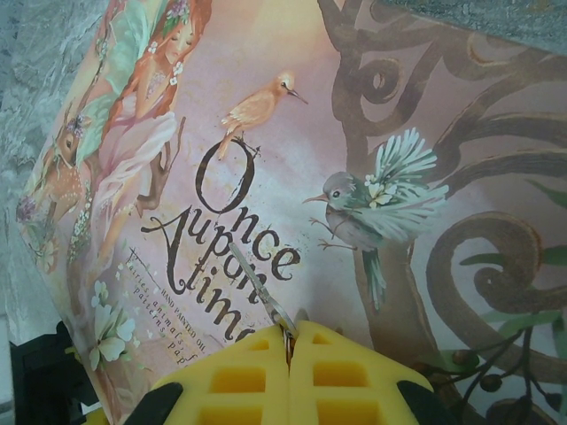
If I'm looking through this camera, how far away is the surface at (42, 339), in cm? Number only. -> 17.7
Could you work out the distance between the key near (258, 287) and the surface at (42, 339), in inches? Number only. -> 5.4
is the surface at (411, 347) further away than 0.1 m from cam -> Nope.
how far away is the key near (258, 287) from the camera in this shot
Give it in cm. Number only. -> 11.6
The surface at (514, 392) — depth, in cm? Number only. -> 7.4
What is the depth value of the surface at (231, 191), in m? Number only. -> 0.128
